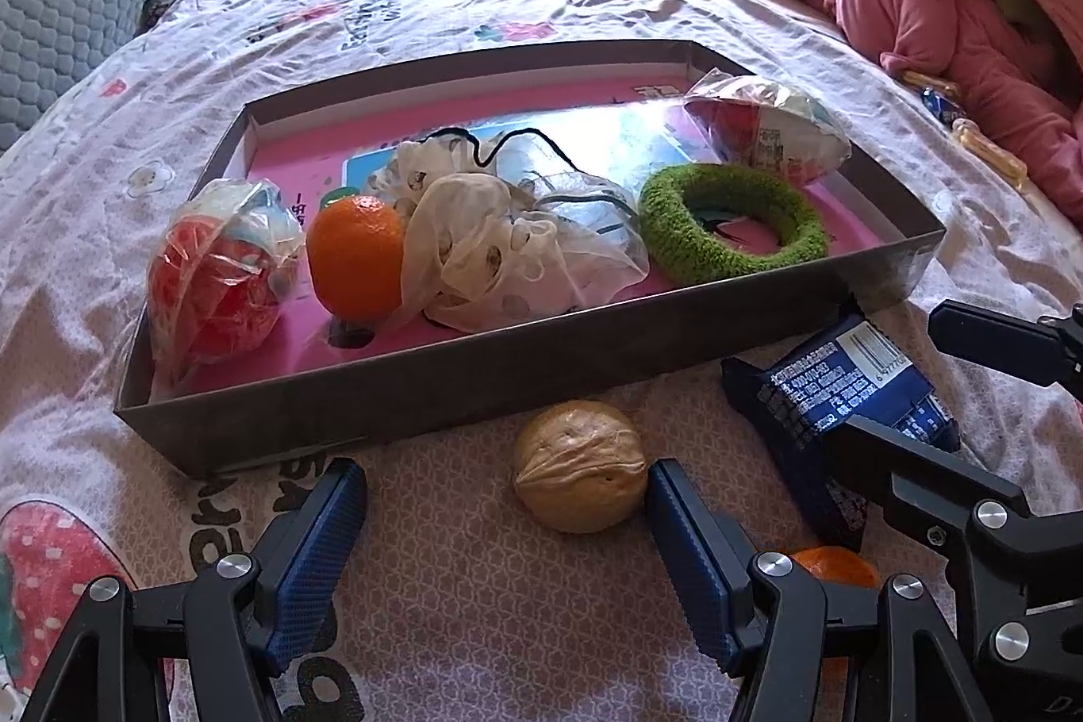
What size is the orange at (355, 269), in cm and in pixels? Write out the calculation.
Physical size ≈ 3.9 cm
Edges: (355, 195), (355, 323)
Size in the image = 323 − 195 = 128 px
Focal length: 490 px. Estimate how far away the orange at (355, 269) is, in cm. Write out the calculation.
Distance from the camera = focal length × physical size ÷ size in the image = 490 × 3.9 ÷ 128 = 14.9 cm
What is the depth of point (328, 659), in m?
0.098
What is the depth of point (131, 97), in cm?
34.3
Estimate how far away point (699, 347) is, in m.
0.140
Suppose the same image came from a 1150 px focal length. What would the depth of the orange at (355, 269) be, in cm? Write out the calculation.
Distance from the camera = focal length × physical size ÷ size in the image = 1150 × 3.9 ÷ 128 = 35.0 cm
